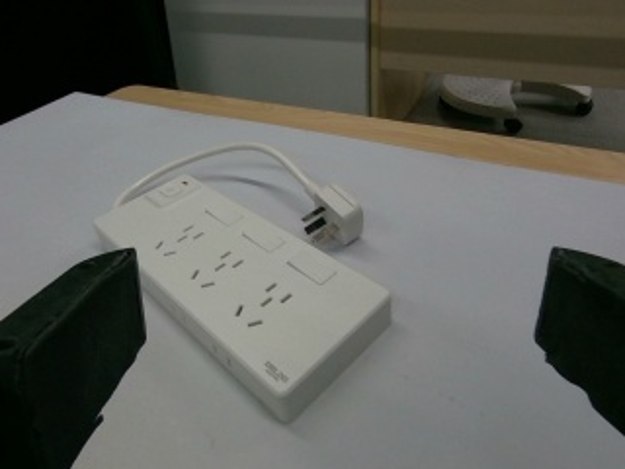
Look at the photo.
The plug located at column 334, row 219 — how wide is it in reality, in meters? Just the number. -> 0.037
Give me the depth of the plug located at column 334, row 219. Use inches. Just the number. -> 11.4
